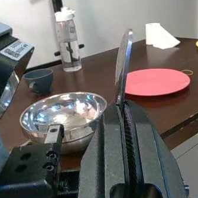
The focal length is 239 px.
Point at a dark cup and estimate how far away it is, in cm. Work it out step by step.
Location: (38, 81)
Edges: (25, 81), (52, 81)
Span in pixels = 52 − 25 = 27 px
Physical span ≈ 7.9 cm
Depth = focal length × physical span ÷ span in pixels = 239 × 7.9 ÷ 27 = 69.9 cm
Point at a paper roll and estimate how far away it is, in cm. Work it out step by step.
Location: (158, 35)
Edges: (145, 36), (173, 36)
Span in pixels = 173 − 145 = 28 px
Physical span ≈ 11.7 cm
Depth = focal length × physical span ÷ span in pixels = 239 × 11.7 ÷ 28 = 99.9 cm
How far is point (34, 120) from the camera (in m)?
0.48
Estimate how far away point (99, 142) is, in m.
0.08
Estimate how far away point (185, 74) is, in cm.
72.5
